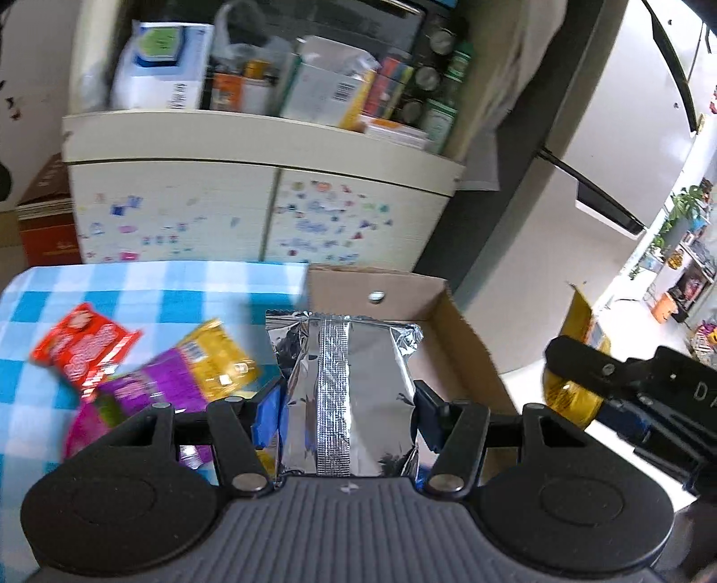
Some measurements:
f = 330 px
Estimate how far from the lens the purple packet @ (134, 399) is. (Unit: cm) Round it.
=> 22 cm
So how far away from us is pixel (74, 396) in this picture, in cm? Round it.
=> 23 cm
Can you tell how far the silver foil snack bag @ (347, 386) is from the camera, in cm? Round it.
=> 11 cm
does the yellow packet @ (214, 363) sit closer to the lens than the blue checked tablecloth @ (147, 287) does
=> yes
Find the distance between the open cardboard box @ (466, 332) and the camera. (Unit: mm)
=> 388 mm
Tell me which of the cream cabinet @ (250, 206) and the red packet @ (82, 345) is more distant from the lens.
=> the cream cabinet
